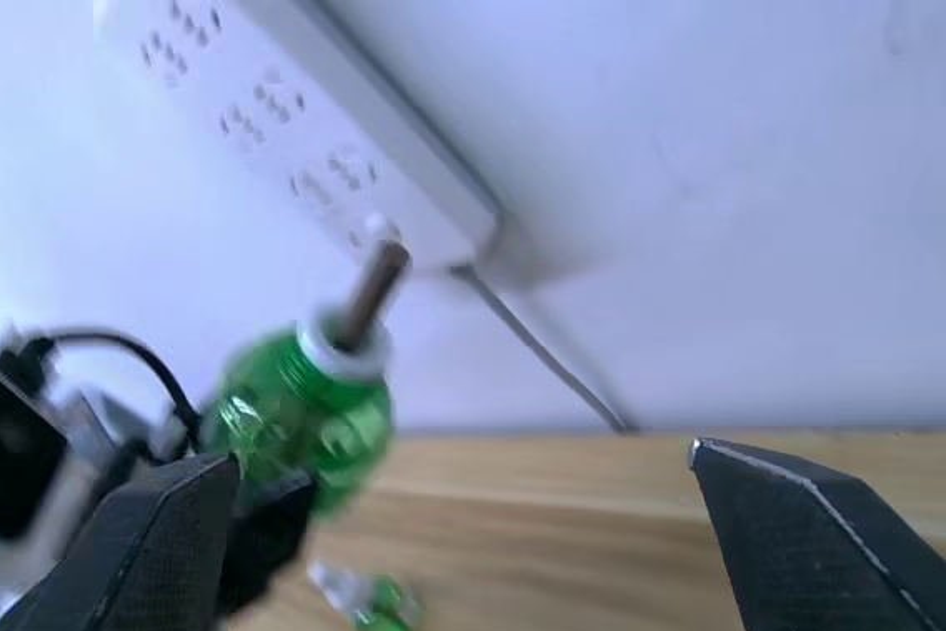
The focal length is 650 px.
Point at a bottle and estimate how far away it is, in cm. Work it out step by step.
Pixel: (385, 611)
Edges: (349, 619), (378, 576)
Size in pixels = √((378 − 349)² + (619 − 576)²) = 52 px
Physical size ≈ 3.6 cm
Depth = focal length × physical size / size in pixels = 650 × 3.6 / 52 = 45.0 cm
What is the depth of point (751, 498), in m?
0.087
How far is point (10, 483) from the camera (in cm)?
18.4
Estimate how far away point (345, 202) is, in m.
0.350
